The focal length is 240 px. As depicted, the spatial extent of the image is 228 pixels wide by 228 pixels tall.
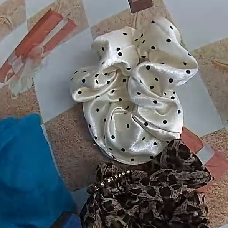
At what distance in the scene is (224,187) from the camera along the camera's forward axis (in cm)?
14.0

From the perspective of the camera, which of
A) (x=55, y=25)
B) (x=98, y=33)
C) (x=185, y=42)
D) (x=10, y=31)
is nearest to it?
(x=185, y=42)

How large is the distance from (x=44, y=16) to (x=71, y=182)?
0.17m

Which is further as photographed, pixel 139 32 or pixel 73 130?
pixel 73 130

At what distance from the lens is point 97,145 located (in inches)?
7.02

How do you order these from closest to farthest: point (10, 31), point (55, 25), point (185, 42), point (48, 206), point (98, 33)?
point (48, 206)
point (185, 42)
point (98, 33)
point (55, 25)
point (10, 31)

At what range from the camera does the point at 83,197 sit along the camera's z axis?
0.573ft

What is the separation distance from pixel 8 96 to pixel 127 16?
13.6 cm

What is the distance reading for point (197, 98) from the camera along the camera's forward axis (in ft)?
0.52

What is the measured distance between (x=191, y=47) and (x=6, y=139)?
0.14 metres

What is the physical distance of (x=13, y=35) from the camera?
0.24 meters

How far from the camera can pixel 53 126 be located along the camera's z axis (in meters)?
0.20

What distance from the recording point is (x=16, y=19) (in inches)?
9.69

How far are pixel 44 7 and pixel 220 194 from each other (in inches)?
9.64

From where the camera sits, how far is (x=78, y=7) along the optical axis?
0.704ft

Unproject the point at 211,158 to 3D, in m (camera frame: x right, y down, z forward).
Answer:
(0.065, 0.030, 0.147)

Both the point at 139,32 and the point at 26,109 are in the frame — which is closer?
the point at 139,32

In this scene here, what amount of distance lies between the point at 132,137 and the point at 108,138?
0.02 m

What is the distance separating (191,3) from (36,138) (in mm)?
157

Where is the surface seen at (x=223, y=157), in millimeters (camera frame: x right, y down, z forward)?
(73, 29, 144)

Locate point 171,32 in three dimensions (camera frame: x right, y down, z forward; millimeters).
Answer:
(31, -50, 133)

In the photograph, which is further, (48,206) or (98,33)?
(98,33)

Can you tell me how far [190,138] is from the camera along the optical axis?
6.10 inches
